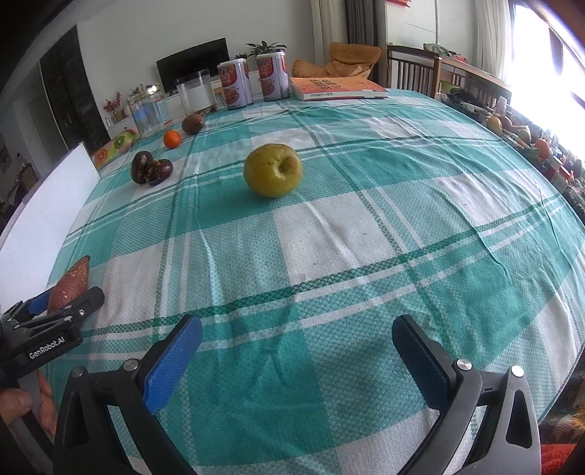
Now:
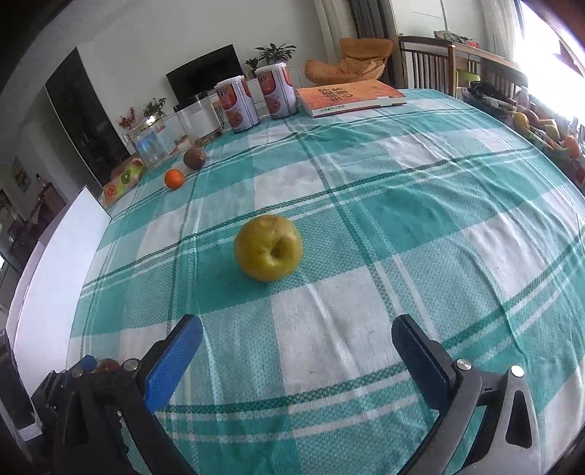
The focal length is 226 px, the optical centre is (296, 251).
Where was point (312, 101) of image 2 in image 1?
[303, 88]
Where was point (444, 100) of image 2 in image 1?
[422, 99]
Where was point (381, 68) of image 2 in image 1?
[366, 73]
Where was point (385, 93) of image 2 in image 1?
[369, 87]
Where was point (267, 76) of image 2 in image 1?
[266, 61]
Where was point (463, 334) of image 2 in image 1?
[444, 242]
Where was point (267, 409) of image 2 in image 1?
[271, 301]
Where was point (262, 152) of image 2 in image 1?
[257, 122]
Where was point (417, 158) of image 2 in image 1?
[395, 132]
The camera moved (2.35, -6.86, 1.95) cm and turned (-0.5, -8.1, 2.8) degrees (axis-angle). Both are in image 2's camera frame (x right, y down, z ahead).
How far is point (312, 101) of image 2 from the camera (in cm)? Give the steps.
In image 1: (303, 88)
Lens distortion: too large to triangulate
Depth by eye ≈ 37.0 cm
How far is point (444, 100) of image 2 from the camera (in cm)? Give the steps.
In image 1: (422, 99)
Lens distortion: too large to triangulate
Depth by eye ≈ 35.2 cm
